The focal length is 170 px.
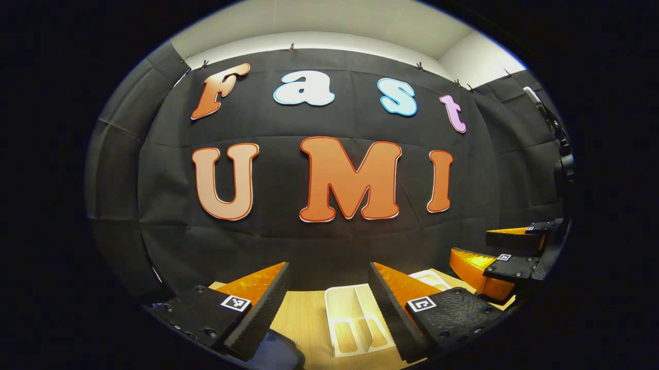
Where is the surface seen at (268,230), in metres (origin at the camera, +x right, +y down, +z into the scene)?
(-0.210, 0.171, 0.528)

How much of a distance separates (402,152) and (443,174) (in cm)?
23.4

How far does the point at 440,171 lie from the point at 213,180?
2.928 feet

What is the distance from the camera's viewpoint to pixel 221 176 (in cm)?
49.9

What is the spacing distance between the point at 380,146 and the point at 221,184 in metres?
0.585

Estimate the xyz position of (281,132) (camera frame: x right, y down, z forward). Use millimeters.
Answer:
(-157, -208, 504)

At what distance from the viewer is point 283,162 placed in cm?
51.0

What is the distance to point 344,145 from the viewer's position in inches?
20.45

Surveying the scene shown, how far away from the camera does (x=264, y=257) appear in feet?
1.774

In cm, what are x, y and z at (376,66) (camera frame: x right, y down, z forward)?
(22.1, -63.9, 53.8)

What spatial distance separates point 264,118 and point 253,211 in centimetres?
37.3

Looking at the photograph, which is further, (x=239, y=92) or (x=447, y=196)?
(x=447, y=196)

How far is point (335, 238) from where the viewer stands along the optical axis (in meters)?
0.548

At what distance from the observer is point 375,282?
0.360 ft

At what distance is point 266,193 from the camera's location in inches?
20.25

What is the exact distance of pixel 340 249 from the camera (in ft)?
1.824

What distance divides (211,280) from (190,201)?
1.472 feet

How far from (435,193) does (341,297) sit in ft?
1.846

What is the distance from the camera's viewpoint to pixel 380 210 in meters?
0.546
